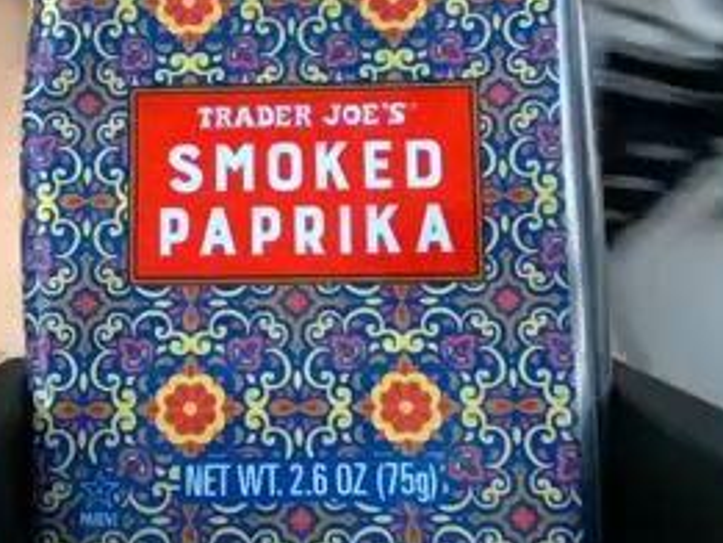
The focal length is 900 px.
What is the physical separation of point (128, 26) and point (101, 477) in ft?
0.152

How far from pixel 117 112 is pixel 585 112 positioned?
0.159 feet

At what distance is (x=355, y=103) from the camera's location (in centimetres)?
9.3

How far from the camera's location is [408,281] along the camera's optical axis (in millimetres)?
92

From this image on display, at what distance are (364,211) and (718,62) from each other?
819mm

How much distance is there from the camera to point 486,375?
3.64 inches

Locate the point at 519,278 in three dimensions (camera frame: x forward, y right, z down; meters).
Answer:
(0.093, 0.015, 0.001)

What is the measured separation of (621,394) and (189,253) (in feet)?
0.157

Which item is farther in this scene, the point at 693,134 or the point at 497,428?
the point at 693,134

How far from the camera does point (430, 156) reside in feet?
0.307

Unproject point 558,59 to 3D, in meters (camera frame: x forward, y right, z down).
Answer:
(0.095, 0.020, -0.022)

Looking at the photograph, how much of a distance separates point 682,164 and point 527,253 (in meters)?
0.772

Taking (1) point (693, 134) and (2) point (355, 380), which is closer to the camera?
(2) point (355, 380)

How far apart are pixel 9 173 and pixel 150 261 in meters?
0.394

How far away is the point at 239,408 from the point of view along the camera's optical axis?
90 mm

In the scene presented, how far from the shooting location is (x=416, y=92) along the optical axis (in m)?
0.094

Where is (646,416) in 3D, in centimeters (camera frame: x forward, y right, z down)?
(9.5, 2.8, 1.4)

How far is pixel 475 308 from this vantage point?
0.305 feet

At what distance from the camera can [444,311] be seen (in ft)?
0.304

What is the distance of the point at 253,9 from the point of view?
0.303ft

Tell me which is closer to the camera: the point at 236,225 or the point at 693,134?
the point at 236,225
